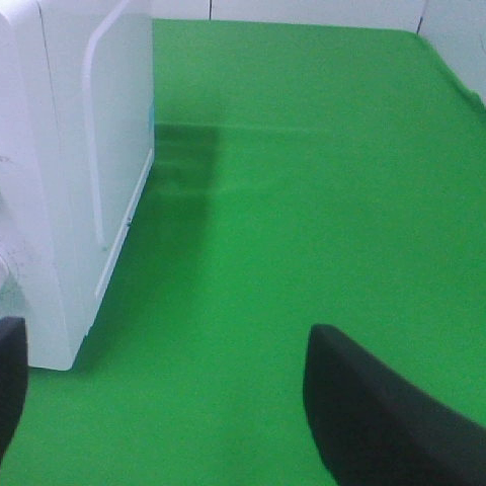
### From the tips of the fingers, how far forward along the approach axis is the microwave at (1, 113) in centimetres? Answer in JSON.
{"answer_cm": 13.3}

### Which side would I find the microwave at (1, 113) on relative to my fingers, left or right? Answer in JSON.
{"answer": "left"}

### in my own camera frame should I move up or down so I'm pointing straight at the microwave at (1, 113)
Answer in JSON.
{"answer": "up"}

